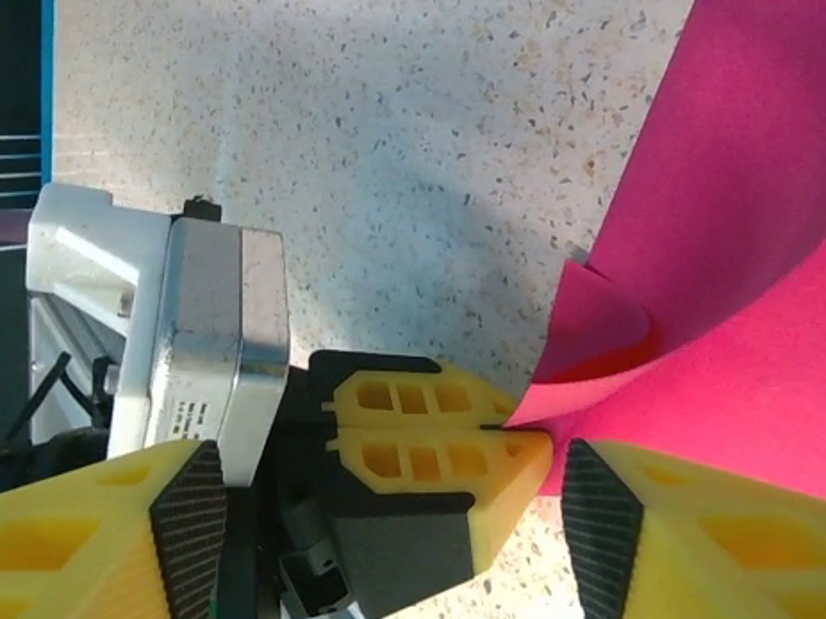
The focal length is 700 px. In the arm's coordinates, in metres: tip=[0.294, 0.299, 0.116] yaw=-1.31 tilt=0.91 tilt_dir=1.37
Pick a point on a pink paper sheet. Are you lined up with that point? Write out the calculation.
Pink paper sheet: pixel (798, 375)
Going straight down, the gripper lands at: (734, 329)
Error right in the image ≈ 0.014 m
Error up in the image ≈ -0.007 m
Image right, in the arm's axes = (cos(yaw), sin(yaw)) = (cos(-1.31), sin(-1.31)) = (0.258, -0.966)
Image up, in the arm's axes = (-sin(yaw), cos(yaw)) = (0.966, 0.258)
Move = error right × image right + error up × image up = 0.014 × (0.258, -0.966) + (-0.007) × (0.966, 0.258) = (-0.003, -0.015) m
New position = tip + move = (0.294, 0.299) + (-0.003, -0.015) = (0.291, 0.284) m
Distance to move = √((-0.003)² + (-0.015)²) = 0.015 m
Lined up (within 0.02 m)? 0.015 < 0.02, so yes
